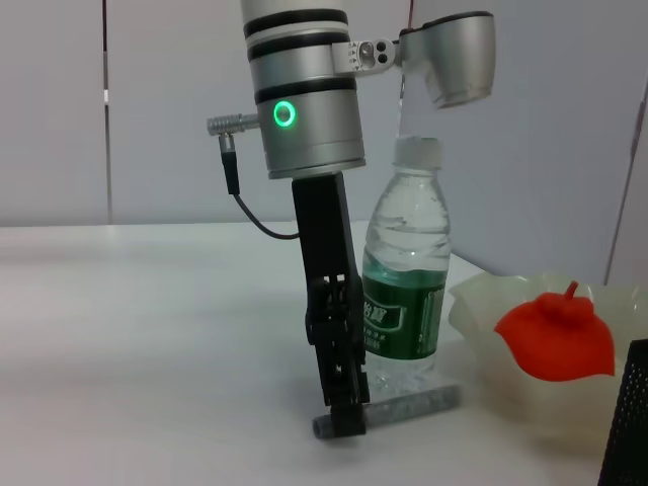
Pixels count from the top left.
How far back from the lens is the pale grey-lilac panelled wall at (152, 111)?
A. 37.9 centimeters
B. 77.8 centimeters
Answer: B
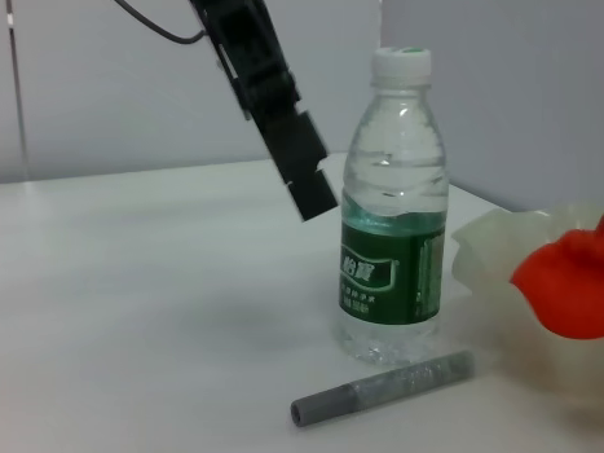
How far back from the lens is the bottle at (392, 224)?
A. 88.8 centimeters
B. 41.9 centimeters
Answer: B
